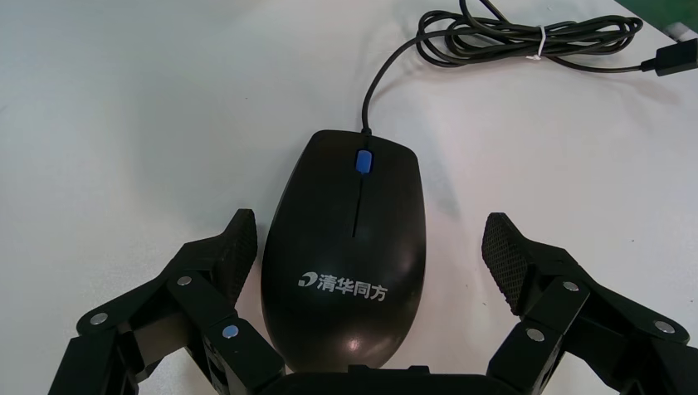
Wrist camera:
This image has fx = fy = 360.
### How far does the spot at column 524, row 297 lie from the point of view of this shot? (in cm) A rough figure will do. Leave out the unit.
12

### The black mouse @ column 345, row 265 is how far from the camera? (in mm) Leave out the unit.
130

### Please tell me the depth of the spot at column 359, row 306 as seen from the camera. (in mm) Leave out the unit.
126

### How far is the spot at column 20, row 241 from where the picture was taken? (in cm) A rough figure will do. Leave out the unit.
15

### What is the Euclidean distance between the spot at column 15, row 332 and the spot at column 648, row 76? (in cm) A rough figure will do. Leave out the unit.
40

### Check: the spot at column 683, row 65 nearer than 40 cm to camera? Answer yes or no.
Yes

